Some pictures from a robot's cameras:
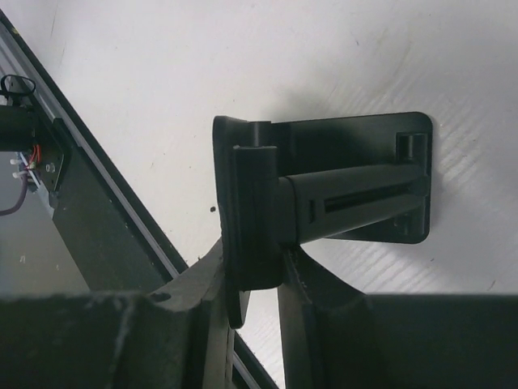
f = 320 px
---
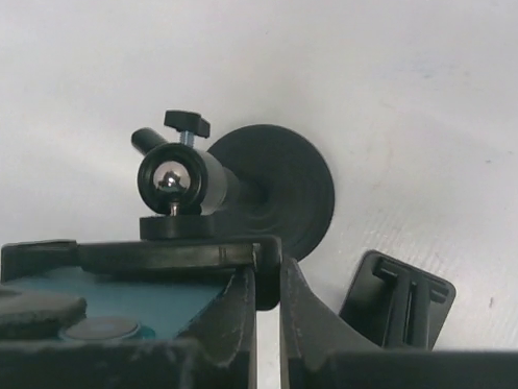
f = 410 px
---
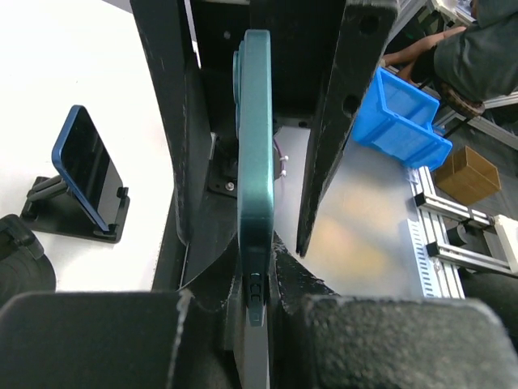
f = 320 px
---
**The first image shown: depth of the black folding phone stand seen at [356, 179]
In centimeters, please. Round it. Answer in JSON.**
{"result_cm": 13}

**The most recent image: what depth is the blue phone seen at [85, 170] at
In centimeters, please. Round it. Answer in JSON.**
{"result_cm": 31}

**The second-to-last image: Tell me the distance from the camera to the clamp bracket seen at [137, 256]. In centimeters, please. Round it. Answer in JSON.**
{"result_cm": 14}

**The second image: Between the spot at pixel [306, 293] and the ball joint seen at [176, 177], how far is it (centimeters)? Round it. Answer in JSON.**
{"result_cm": 6}

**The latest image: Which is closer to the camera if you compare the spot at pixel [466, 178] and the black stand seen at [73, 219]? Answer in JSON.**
{"result": "black stand seen at [73, 219]"}

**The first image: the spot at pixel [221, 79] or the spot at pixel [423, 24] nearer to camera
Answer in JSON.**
{"result": "spot at pixel [423, 24]"}

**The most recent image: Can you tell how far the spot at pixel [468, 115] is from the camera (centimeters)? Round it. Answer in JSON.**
{"result_cm": 172}

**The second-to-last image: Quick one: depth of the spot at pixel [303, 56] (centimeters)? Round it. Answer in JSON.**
{"result_cm": 32}

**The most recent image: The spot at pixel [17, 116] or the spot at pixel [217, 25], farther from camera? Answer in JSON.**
{"result": "spot at pixel [17, 116]"}

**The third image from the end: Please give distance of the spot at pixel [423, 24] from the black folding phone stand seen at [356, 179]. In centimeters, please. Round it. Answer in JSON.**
{"result_cm": 10}

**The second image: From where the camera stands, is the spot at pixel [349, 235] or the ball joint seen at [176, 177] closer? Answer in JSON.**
{"result": "ball joint seen at [176, 177]"}

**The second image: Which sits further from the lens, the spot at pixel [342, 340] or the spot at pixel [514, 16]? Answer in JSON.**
{"result": "spot at pixel [514, 16]"}

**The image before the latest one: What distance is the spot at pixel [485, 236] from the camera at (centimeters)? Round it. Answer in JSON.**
{"result_cm": 29}

